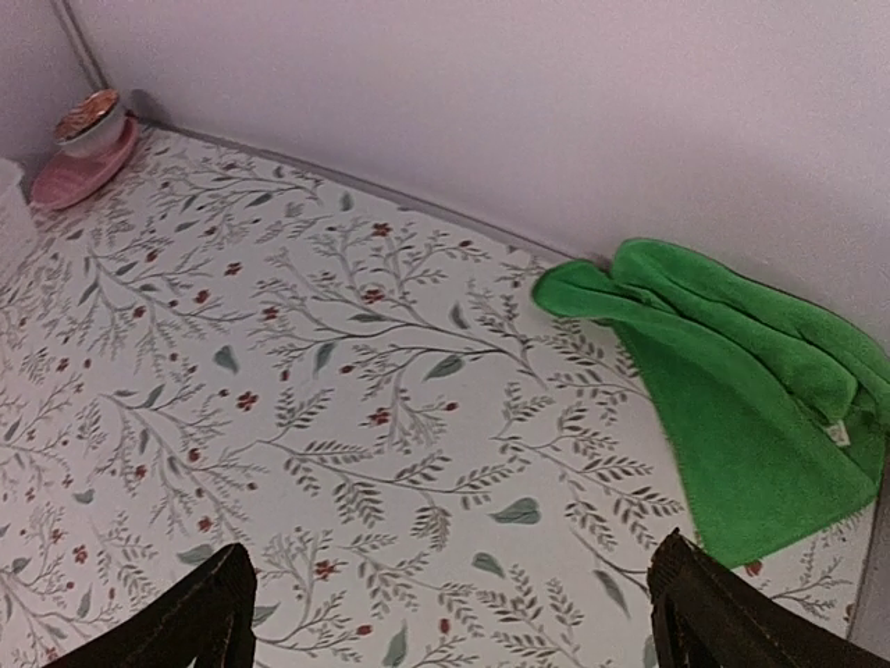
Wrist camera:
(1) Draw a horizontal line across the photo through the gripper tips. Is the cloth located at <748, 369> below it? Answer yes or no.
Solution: no
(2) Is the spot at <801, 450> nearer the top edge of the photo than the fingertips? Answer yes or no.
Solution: yes
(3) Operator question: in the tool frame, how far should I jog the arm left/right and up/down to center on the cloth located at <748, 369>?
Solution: 8.6 inches to the right and 2.5 inches down
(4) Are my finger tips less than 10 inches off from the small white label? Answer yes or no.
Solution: no
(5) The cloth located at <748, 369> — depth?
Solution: roughly 11.6 inches
